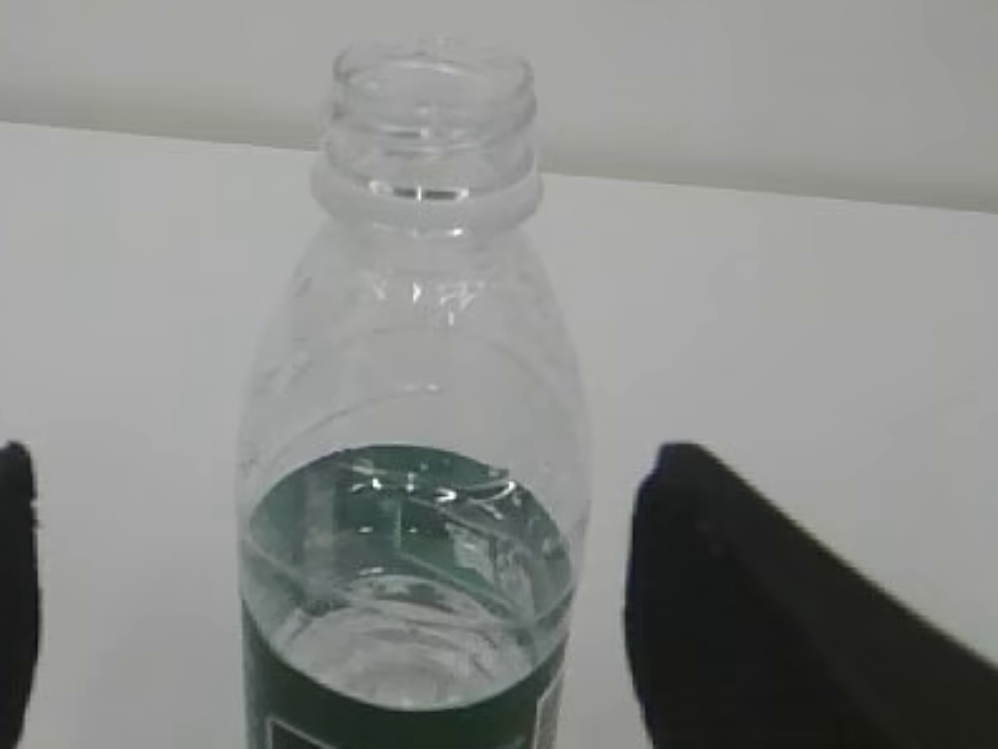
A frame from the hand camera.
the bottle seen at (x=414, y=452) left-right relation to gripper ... right
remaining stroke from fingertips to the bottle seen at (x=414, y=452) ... 5.1cm
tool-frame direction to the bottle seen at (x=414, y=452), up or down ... down
